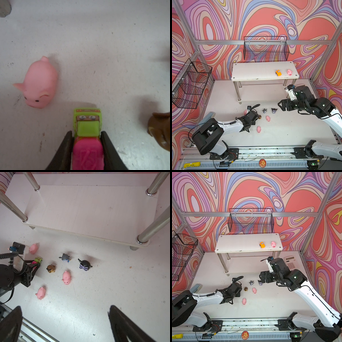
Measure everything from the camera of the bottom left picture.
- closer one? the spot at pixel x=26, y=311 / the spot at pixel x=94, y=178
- The spot at pixel x=26, y=311.
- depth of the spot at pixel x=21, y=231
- Approximately 0.462 metres.
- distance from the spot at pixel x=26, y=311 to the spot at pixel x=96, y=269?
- Approximately 0.343 metres.
